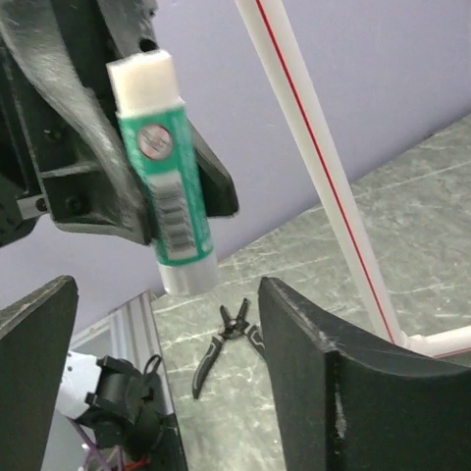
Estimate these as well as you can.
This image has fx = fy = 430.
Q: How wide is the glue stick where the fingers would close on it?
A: 1.7 cm
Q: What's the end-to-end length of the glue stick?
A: 7.3 cm
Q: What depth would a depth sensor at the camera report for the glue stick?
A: 12.4 cm
